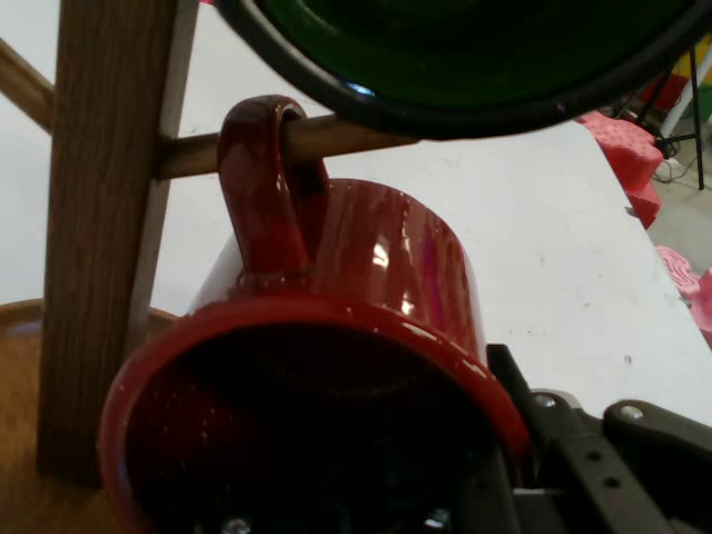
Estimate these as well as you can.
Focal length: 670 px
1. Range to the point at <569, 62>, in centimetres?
10.9 centimetres
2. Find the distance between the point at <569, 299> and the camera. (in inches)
17.4 inches
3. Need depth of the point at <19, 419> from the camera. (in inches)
9.5 inches
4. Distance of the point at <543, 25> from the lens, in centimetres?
11.4 centimetres
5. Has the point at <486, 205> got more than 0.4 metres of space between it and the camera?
yes
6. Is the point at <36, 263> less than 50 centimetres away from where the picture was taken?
yes
